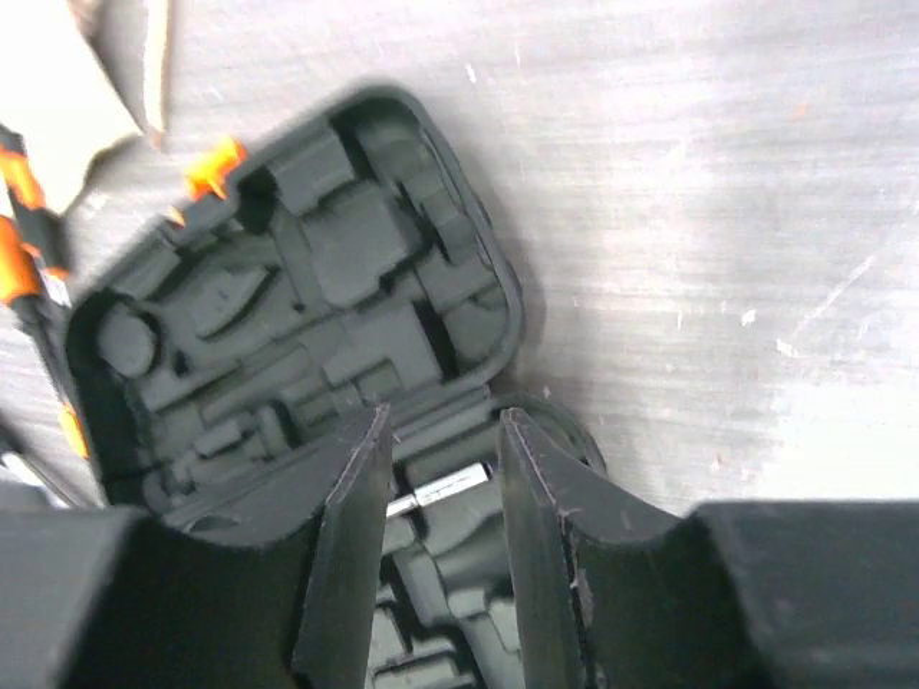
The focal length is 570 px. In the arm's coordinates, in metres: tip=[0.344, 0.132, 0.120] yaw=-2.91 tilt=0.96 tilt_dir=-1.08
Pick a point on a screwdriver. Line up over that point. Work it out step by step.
Screwdriver: at (20, 287)
Going straight down, the gripper lands at: (533, 400)
Offset right in the image ≈ -0.324 m
Offset up in the image ≈ 0.068 m
Image right, in the arm's axes = (cos(yaw), sin(yaw)) = (cos(-2.91), sin(-2.91)) = (-0.973, -0.230)
Image up, in the arm's axes = (-sin(yaw), cos(yaw)) = (0.230, -0.973)
Move = offset right * image right + offset up * image up = -0.324 * (-0.973, -0.230) + 0.068 * (0.230, -0.973) = (0.331, 0.008) m
Target = tip + move = (0.344, 0.132) + (0.331, 0.008) = (0.675, 0.140) m
Distance to move = sqrt(0.331^2 + 0.008^2) = 0.331 m
Lined up to begin with (within 0.02 m)? 0.331 >= 0.02, so no
